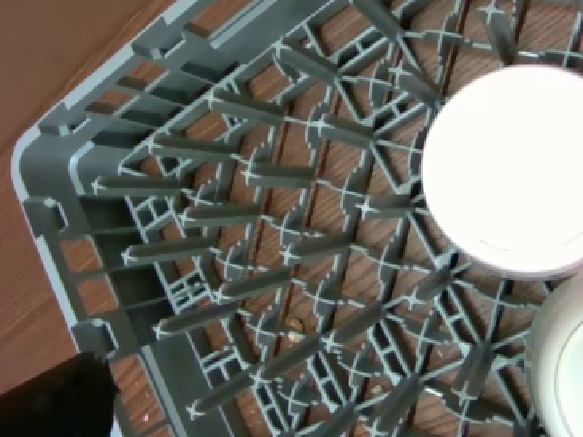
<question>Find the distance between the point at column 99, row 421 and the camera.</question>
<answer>It's roughly 9.8 centimetres from the lens.</answer>
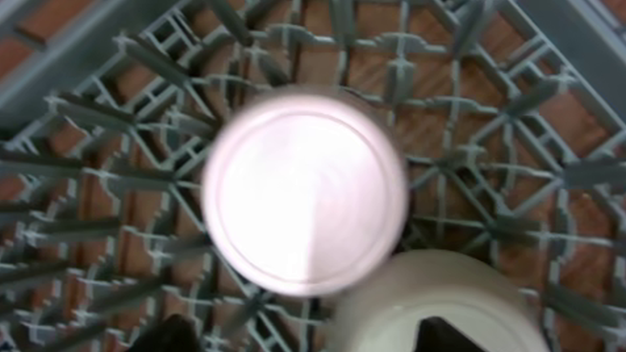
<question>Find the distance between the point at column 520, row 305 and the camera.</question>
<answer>It's roughly 19.6 centimetres from the lens.</answer>
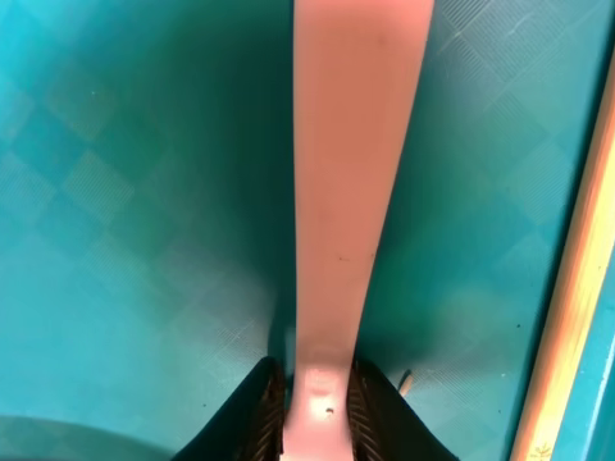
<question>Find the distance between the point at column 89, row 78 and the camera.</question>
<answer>It's roughly 8.1 centimetres from the lens.</answer>
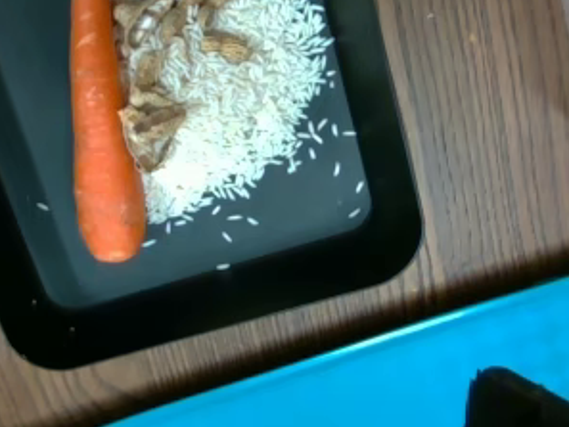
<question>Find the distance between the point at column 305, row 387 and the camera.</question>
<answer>It's roughly 33.6 centimetres from the lens.</answer>
